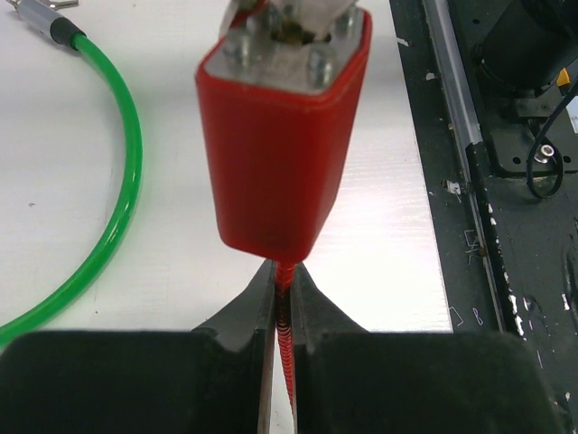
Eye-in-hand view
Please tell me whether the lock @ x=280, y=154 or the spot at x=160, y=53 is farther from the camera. Given the lock @ x=280, y=154 and the spot at x=160, y=53, the farther one from the lens is the spot at x=160, y=53.
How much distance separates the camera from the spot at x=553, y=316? Measured from the camera, the spot at x=553, y=316 is 23.7 centimetres away.
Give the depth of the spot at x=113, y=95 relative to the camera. Along the camera's viewing axis, the spot at x=113, y=95 is 28.5 centimetres out.
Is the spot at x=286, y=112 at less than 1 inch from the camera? No.
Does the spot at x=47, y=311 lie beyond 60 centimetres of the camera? No.
